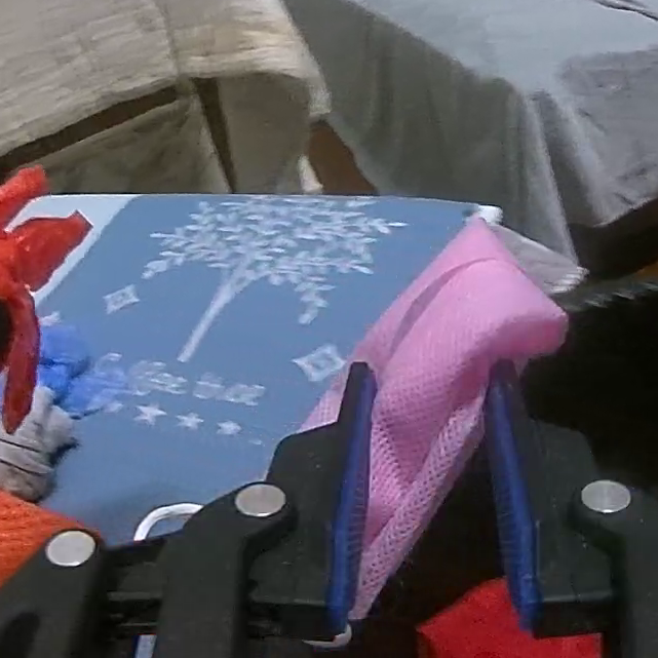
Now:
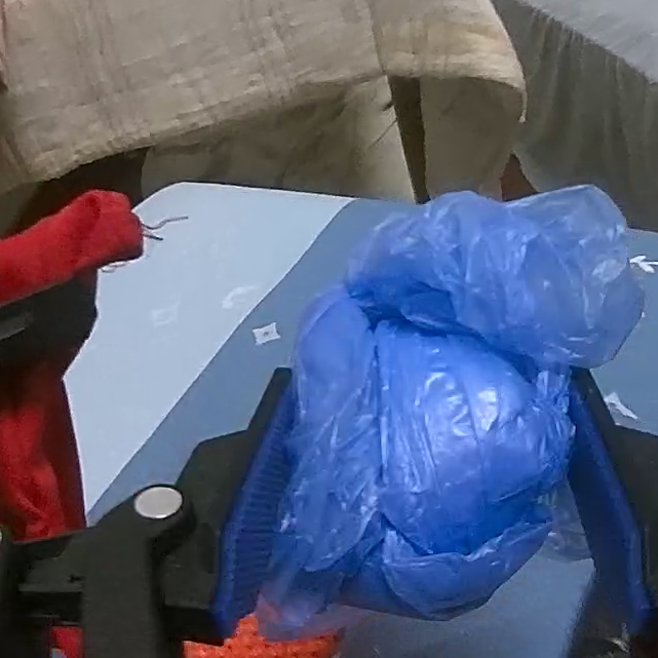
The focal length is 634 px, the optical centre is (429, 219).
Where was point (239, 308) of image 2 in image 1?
hidden
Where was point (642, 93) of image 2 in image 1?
[447, 75]
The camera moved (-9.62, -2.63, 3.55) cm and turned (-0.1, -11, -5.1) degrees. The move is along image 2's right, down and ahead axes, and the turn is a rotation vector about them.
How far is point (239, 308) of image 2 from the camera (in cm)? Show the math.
Match in image 1: hidden, so can't triangulate
Depth: about 46.4 cm
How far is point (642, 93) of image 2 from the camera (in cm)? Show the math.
Match in image 1: (447, 75)
Lens distortion: too large to triangulate
Depth: about 95.9 cm
